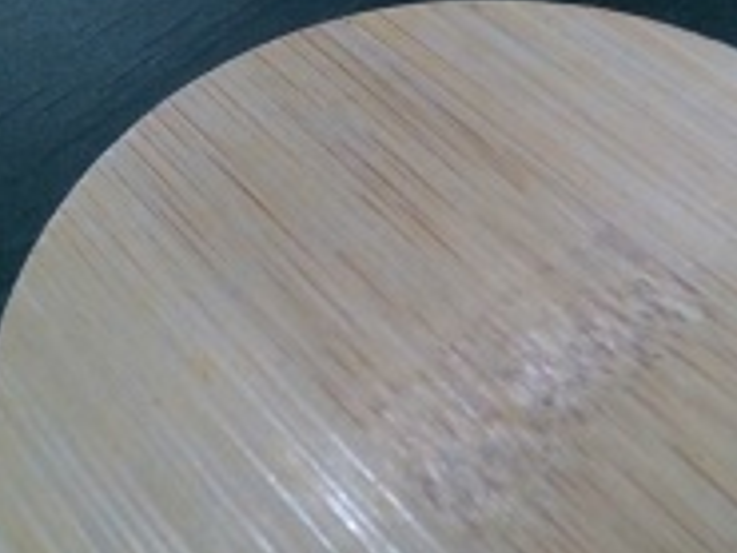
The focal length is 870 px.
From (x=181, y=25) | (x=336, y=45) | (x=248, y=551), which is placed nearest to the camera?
(x=248, y=551)

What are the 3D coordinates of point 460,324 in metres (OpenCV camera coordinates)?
(0.008, 0.004, 0.074)

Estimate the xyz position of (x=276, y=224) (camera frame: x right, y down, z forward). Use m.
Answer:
(-0.008, -0.005, 0.079)

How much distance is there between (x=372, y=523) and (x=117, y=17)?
179mm

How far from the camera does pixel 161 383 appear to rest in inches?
2.90

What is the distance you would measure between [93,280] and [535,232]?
40mm

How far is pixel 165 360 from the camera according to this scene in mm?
75

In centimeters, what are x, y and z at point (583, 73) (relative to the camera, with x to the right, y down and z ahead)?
(2.1, -2.0, 8.5)

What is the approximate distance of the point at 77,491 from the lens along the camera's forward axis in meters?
0.070

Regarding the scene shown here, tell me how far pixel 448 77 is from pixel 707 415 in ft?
0.132

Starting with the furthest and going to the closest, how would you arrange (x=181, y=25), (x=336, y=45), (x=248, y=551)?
(x=181, y=25) > (x=336, y=45) > (x=248, y=551)

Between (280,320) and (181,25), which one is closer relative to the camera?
(280,320)

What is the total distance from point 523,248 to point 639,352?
0.013m

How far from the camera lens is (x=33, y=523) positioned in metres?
0.068

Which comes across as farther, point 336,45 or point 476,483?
point 336,45

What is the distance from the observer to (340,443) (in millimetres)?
70

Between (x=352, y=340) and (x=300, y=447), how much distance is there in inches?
0.40

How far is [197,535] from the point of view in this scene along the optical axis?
0.067 metres

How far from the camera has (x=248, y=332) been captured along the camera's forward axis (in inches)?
2.96

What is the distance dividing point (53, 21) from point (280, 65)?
0.151 m

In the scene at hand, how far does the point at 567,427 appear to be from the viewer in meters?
0.069

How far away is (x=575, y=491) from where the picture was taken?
66mm
